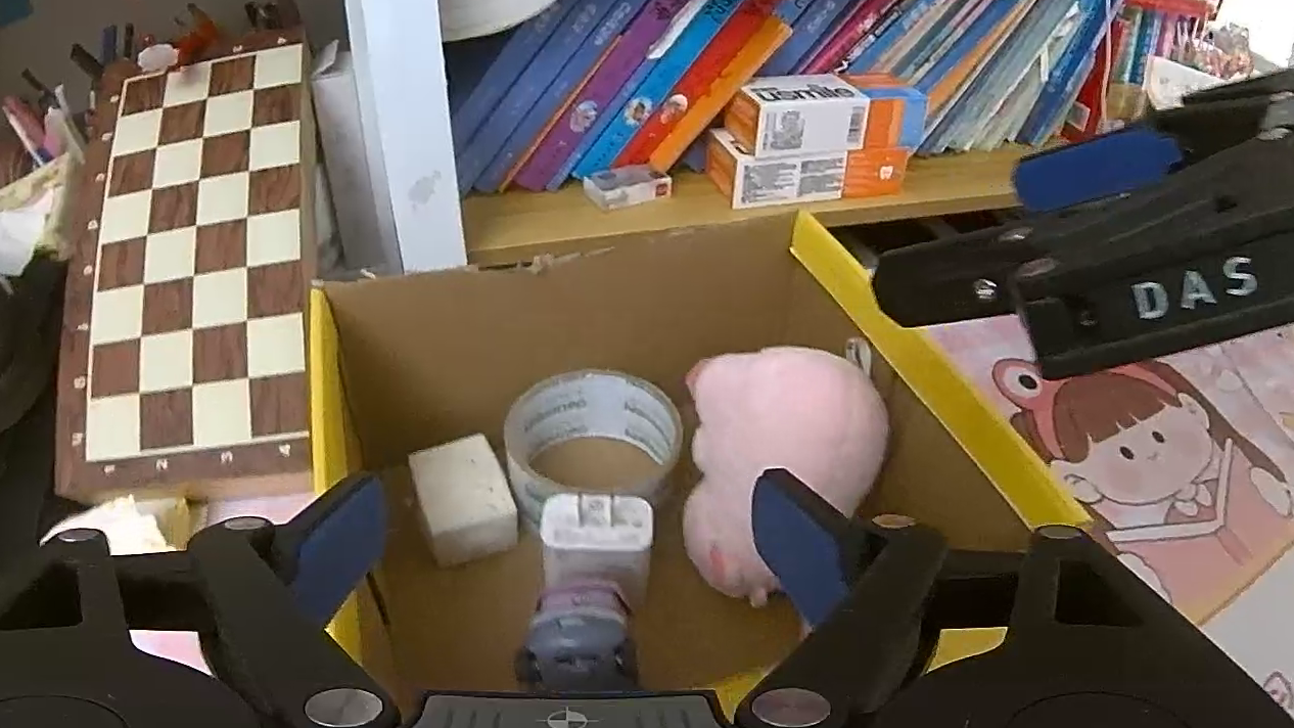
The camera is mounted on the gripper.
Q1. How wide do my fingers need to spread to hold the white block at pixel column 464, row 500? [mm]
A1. 43 mm

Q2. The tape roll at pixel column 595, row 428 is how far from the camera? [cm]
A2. 40.2 cm

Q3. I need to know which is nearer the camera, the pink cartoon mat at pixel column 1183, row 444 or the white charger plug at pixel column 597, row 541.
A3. the white charger plug

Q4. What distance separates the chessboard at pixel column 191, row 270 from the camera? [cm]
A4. 37.3 cm

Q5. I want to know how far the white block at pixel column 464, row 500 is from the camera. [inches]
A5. 13.1 in

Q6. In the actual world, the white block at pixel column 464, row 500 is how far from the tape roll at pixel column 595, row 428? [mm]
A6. 94 mm

